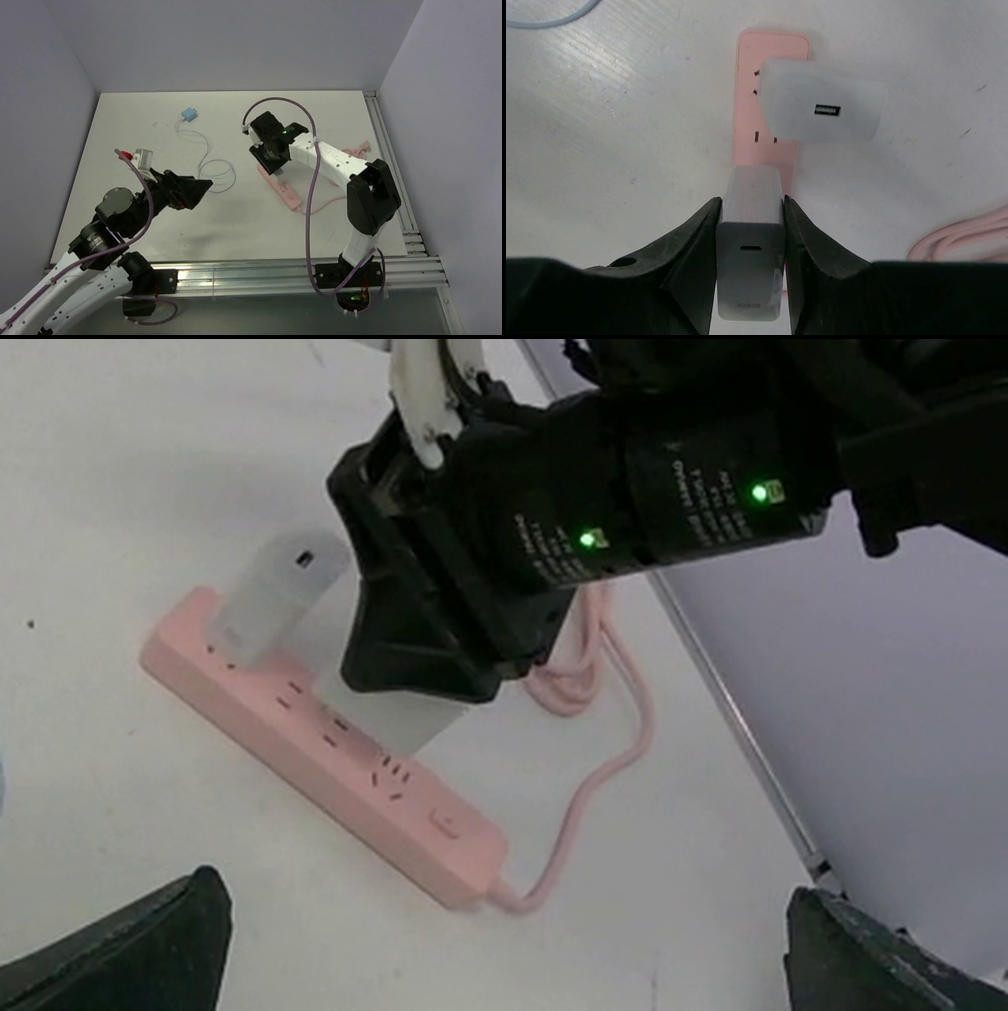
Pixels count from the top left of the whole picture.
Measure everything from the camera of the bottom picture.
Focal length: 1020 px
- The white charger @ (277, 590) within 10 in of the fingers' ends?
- No.
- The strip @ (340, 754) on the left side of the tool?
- Yes.
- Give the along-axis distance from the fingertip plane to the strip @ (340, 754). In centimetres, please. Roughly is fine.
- 24 cm.
